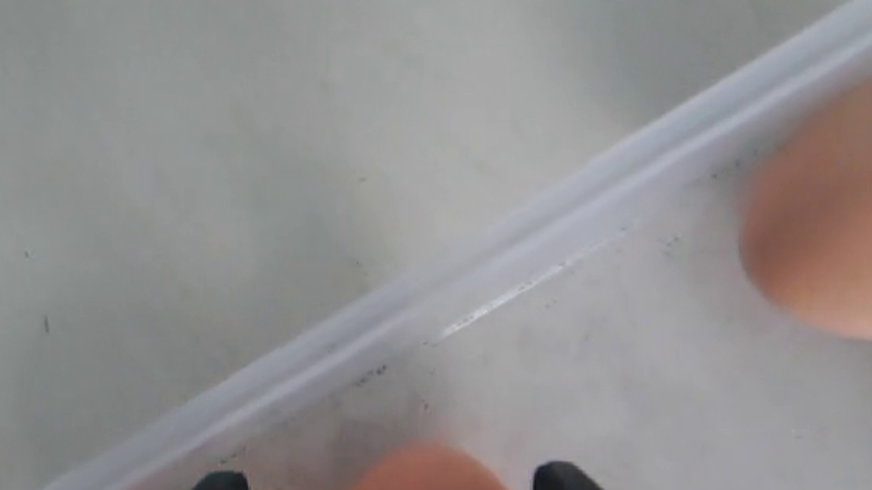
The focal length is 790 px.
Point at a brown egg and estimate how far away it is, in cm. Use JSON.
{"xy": [818, 234], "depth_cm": 12.3}
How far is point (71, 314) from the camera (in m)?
0.182
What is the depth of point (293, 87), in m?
0.177
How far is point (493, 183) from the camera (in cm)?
16.9
